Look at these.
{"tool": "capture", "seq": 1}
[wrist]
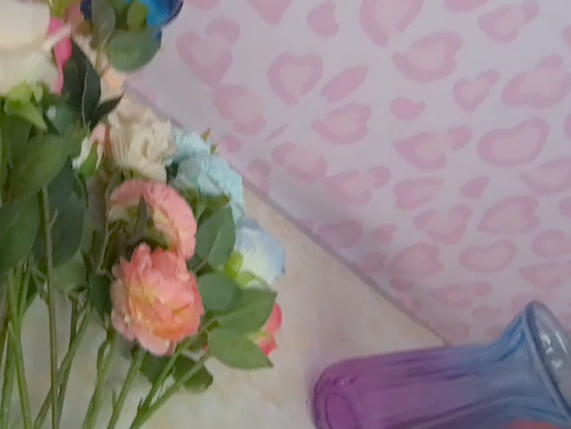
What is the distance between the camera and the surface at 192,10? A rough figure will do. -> 54 cm
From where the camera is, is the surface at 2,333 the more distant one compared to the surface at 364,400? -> No
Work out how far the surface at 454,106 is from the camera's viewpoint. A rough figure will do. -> 65 cm
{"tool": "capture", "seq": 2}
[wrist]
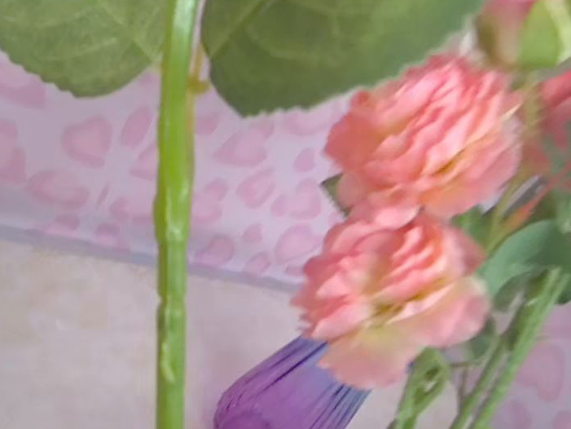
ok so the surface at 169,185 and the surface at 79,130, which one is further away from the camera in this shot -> The surface at 79,130
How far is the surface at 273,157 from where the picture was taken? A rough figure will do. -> 69 cm
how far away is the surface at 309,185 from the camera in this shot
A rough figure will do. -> 74 cm
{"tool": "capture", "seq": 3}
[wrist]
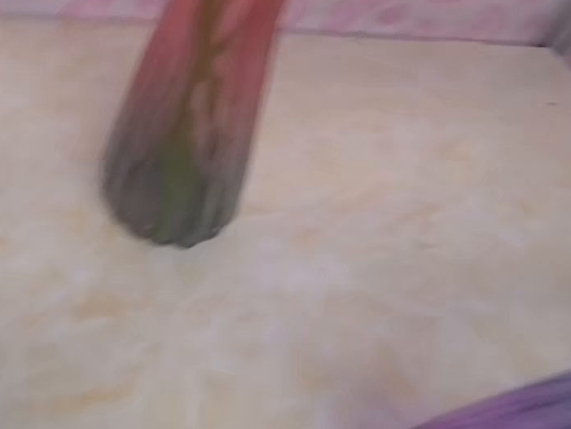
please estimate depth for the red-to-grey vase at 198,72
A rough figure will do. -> 29 cm
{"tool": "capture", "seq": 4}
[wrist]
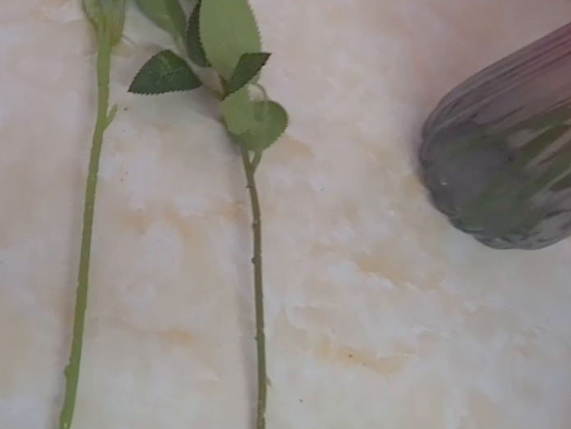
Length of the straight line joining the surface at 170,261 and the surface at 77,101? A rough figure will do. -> 10 cm
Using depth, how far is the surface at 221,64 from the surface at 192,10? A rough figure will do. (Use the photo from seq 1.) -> 7 cm
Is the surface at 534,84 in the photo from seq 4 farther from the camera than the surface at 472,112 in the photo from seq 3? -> No
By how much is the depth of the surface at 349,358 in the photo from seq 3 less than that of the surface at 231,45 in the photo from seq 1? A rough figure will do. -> 19 cm
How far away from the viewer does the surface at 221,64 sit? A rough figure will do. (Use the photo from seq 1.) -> 59 cm
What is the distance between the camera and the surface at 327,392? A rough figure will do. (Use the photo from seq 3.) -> 36 cm
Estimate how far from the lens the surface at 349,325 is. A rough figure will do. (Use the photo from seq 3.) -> 40 cm
